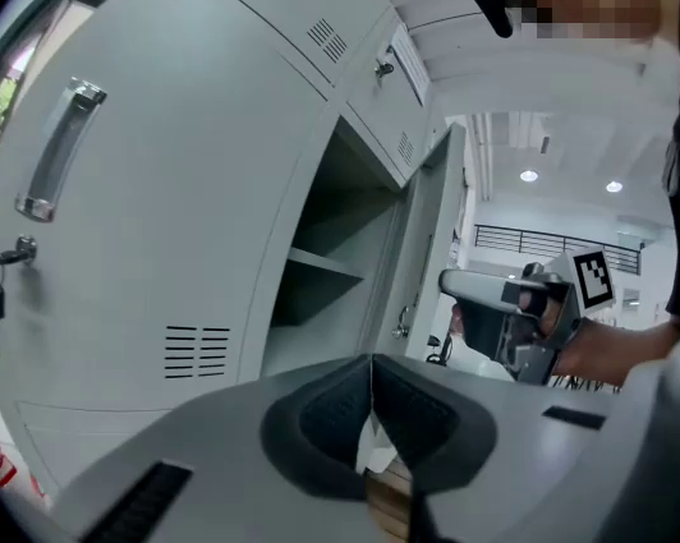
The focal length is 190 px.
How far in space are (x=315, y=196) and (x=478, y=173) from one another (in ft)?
22.302

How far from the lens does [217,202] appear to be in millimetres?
169

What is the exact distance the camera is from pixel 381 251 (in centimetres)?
46.0

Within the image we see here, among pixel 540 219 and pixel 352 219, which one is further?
pixel 540 219

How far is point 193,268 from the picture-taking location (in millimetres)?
166

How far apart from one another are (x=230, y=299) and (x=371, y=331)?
32.3 centimetres

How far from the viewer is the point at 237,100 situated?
0.482 ft

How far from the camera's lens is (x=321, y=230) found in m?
0.611

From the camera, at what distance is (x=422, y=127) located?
0.445 meters

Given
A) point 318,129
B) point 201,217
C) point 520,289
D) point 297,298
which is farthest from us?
point 297,298

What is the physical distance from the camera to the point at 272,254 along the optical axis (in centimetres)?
22.6

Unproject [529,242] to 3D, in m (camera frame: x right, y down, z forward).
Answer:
(5.769, -0.830, 4.204)

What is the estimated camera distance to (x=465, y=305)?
0.621 feet

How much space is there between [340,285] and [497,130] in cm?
580.8

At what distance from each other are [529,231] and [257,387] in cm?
720.5

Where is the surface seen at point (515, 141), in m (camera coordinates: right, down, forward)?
(4.312, -3.271, 3.007)

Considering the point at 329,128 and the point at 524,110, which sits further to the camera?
the point at 524,110
